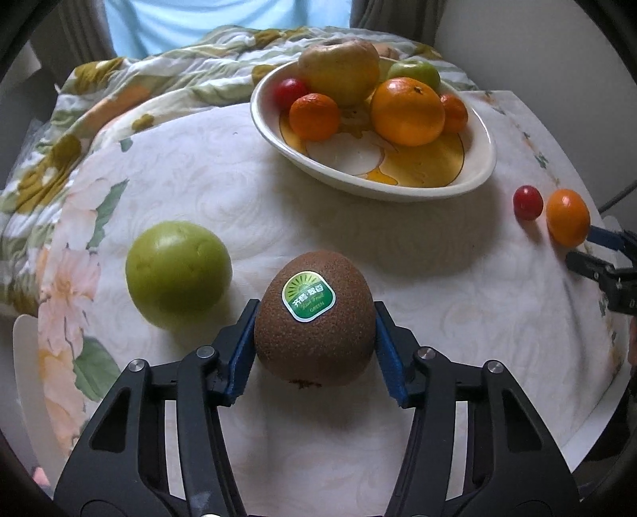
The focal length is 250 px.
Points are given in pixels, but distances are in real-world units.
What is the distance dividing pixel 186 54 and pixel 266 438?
36.18 inches

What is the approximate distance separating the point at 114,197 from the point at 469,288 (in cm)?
28.3

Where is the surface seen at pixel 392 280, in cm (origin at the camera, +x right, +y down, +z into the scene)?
(4.3, 2.1, 13.5)

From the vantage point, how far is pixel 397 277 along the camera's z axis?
0.14 meters

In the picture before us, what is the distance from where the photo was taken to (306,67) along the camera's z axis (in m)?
0.16

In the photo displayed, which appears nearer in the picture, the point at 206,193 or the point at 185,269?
the point at 185,269

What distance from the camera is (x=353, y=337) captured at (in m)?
0.09

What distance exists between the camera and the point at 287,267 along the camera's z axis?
0.344ft

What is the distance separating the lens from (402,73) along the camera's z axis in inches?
6.61

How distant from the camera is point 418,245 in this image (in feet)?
0.47

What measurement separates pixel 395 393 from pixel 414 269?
0.277 feet

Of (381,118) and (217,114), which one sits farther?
(217,114)

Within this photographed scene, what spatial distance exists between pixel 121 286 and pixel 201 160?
114mm

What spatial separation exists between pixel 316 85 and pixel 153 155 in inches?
6.16

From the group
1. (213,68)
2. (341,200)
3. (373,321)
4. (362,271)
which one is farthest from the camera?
(213,68)

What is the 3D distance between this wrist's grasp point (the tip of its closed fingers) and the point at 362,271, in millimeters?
32

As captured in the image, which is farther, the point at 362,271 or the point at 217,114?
the point at 217,114

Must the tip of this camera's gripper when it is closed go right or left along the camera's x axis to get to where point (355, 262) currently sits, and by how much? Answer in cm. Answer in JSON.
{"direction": "right", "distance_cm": 2.2}

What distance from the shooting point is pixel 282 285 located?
9.6 cm

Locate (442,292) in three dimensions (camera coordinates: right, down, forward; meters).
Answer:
(0.075, 0.029, 0.132)

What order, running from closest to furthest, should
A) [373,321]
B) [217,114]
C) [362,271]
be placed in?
[373,321] → [362,271] → [217,114]

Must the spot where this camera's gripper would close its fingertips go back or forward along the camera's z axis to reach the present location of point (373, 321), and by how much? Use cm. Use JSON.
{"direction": "back", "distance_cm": 3.4}

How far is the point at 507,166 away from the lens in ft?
0.61

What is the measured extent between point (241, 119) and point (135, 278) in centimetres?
17.2

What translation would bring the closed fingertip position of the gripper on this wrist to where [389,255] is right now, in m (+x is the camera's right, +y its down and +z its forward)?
(0.043, -0.028, 0.011)

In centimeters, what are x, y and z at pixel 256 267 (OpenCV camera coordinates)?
(-3.4, 1.3, 13.6)

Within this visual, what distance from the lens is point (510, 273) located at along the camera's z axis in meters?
0.14
